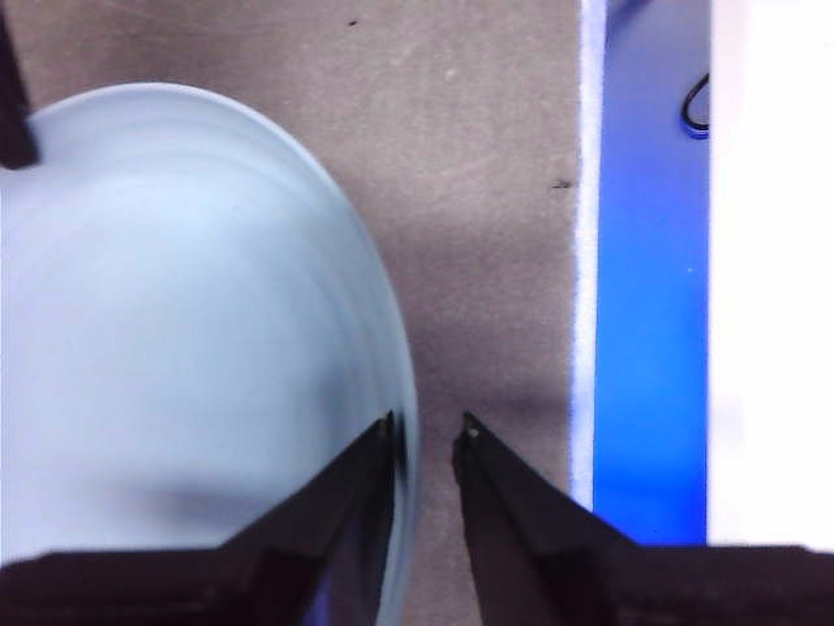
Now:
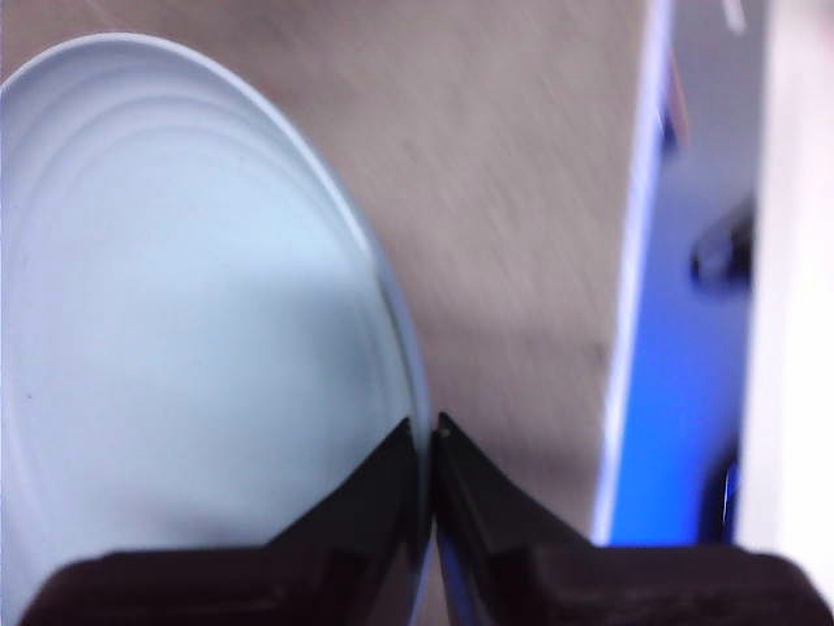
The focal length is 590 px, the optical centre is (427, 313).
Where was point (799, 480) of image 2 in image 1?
[763, 254]
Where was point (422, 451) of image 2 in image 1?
on the gripper
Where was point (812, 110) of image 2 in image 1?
out of view
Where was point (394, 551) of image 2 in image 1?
on the gripper
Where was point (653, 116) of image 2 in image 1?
out of view
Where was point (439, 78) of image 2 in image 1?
out of view
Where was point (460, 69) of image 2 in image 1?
out of view
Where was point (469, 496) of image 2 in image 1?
on the gripper
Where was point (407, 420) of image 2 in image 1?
on the gripper
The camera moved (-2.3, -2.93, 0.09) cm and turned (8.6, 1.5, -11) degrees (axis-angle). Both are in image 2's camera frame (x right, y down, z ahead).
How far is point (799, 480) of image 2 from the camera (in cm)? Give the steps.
In image 1: (763, 254)
Lens distortion: small
With the camera's turn undone = (763, 254) rotated by (-8.6, -1.5, 11) degrees = (741, 406)
Disparity in y = 406 - 480 = -74 px
Pixels from centre = 406 - 313 = 93 px
Depth = (focal length * move down - pixels from centre * move ahead) / disparity = (590 * (-2.93) - 93 * 0.09) / (-74) = (-1728.7 - 8.37) / (-74) = -1737.07 / (-74) = 23.5 cm
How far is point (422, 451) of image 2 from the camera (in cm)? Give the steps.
In image 1: it moves with the camera, so can't triangulate
Depth ~ 11.6 cm
